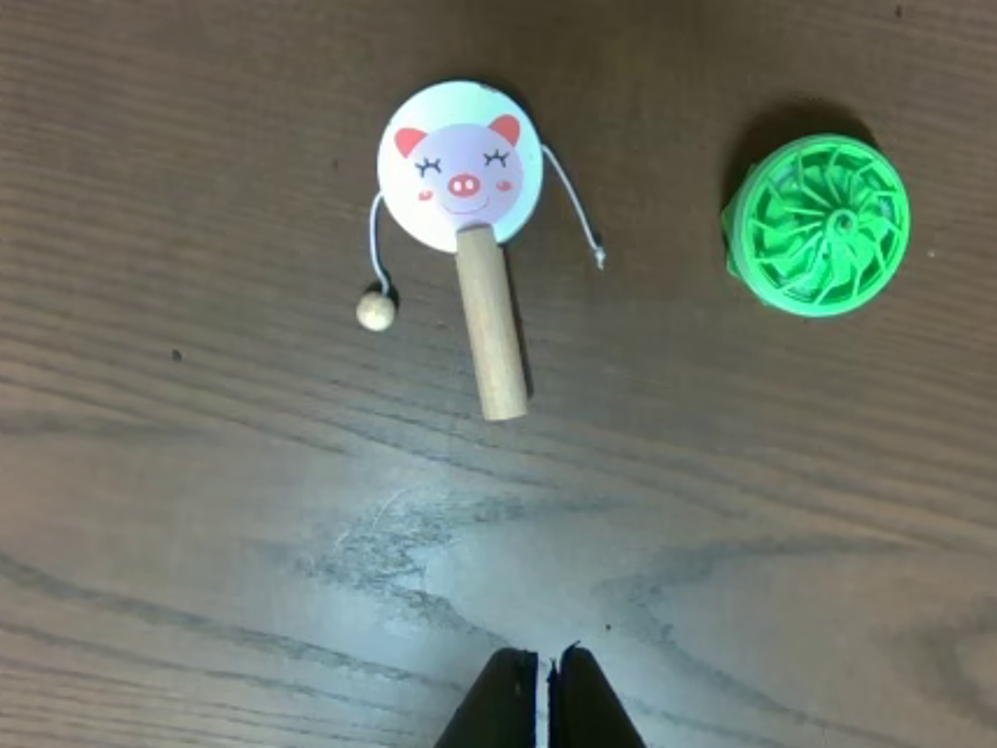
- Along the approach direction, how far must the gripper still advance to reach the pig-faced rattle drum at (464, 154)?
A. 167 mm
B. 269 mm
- A.
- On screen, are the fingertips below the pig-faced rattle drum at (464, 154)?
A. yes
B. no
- A.
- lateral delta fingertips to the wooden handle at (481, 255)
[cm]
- left 1.4 cm
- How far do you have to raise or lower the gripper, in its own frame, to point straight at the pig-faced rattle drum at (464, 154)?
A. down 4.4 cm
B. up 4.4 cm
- B.
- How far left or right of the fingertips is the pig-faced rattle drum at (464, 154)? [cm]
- left 1.9 cm
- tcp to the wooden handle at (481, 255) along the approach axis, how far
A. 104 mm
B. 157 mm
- B.
